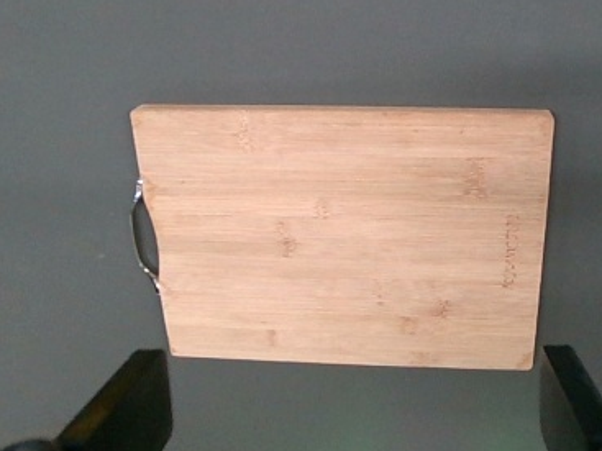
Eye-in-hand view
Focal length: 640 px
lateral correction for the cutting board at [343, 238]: left
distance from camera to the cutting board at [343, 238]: 52.6 centimeters
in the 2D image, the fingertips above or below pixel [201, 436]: above
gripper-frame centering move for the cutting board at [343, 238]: left: 3.4 centimeters, then down: 4.4 centimeters
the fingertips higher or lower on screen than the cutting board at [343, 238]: lower
